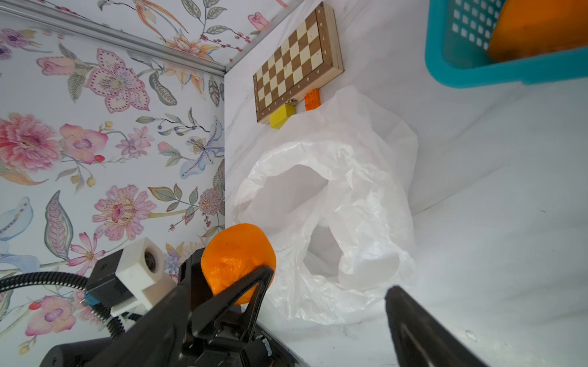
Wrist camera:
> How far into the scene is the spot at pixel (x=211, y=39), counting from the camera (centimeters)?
64.3 centimeters.
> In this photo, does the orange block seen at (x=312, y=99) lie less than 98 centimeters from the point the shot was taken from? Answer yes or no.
Yes.
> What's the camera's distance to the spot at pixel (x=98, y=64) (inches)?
22.8 inches.
